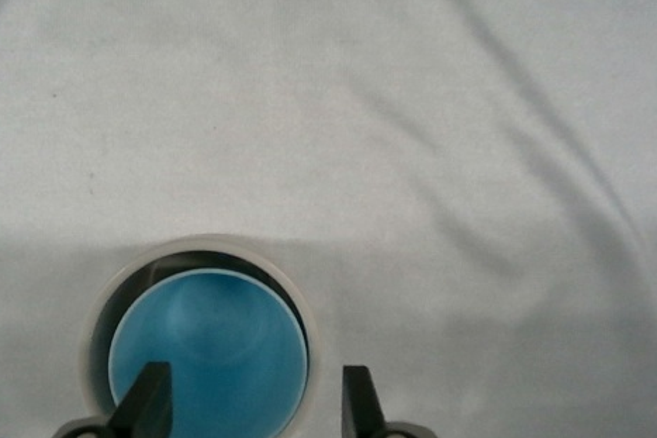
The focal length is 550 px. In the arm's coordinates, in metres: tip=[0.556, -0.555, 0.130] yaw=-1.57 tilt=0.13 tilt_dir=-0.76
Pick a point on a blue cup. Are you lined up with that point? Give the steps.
Blue cup: pixel (207, 369)
Going straight down, the gripper lands at: (252, 339)
Gap right in the image: about -0.020 m
Gap up in the image: about -0.012 m
Image right, in the arm's axes = (cos(yaw), sin(yaw)) = (cos(-1.57), sin(-1.57)) = (0.001, -1.000)
Image up, in the arm's axes = (-sin(yaw), cos(yaw)) = (1.000, 0.001)
Move = gap right * image right + gap up * image up = -0.020 * (0.001, -1.000) + (-0.012) * (1.000, 0.001) = (-0.012, 0.020) m
Target = tip + move = (0.556, -0.555) + (-0.012, 0.020) = (0.544, -0.535) m
Distance to move = sqrt((-0.012)^2 + 0.020^2) = 0.023 m
Lined up (within 0.02 m)? 0.023 >= 0.02, so no
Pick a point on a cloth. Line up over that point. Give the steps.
Cloth: pixel (398, 68)
Going straight down, the gripper lands at: (252, 339)
Gap right in the image: about 0.084 m
Gap up in the image: about 0.134 m
Image right, in the arm's axes = (cos(yaw), sin(yaw)) = (cos(-1.57), sin(-1.57)) = (0.001, -1.000)
Image up, in the arm's axes = (-sin(yaw), cos(yaw)) = (1.000, 0.001)
Move = gap right * image right + gap up * image up = 0.084 * (0.001, -1.000) + 0.134 * (1.000, 0.001) = (0.134, -0.084) m
Target = tip + move = (0.556, -0.555) + (0.134, -0.084) = (0.690, -0.639) m
Distance to move = sqrt(0.134^2 + (-0.084)^2) = 0.158 m
Lined up to begin with (within 0.02 m)? 0.158 >= 0.02, so no
